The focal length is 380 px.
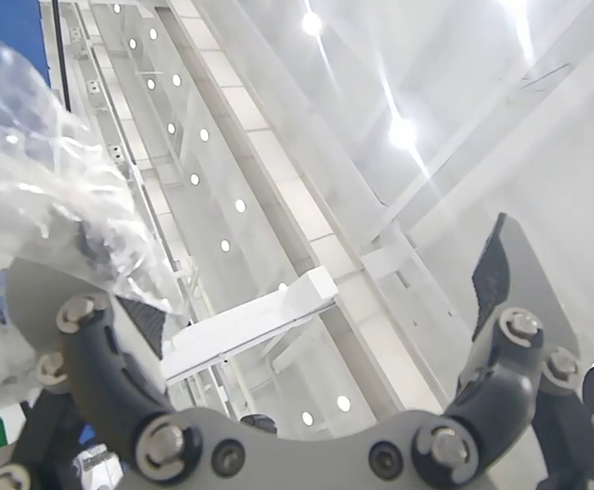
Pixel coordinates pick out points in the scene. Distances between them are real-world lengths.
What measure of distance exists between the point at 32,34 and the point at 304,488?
267.3 cm

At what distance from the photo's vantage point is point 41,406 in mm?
83

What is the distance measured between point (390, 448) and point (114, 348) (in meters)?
0.055

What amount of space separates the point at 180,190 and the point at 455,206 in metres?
4.937

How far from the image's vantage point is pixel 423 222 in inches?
155.45

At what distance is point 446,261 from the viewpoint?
3.933 m

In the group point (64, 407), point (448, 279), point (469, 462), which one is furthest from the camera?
point (448, 279)

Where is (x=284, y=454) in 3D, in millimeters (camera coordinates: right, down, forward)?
(-2, 33, 63)

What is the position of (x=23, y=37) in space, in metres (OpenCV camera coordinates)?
(-1.533, -1.143, 1.921)

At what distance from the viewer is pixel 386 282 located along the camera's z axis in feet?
14.426

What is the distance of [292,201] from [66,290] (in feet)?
15.397

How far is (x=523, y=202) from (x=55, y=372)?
11.990 ft

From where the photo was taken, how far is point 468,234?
3.631 metres

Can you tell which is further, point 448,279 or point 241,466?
point 448,279

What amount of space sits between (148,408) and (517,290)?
0.279 ft

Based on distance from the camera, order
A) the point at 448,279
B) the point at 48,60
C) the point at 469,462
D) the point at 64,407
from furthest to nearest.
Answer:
1. the point at 448,279
2. the point at 48,60
3. the point at 64,407
4. the point at 469,462

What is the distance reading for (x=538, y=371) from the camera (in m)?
0.074

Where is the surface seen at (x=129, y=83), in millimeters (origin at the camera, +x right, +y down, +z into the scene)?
(-3275, -3136, 6951)

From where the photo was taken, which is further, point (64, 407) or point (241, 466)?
point (64, 407)

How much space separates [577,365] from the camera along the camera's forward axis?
0.254 feet

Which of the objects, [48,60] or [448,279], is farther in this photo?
[448,279]

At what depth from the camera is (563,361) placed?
0.078m

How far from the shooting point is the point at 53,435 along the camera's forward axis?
80mm
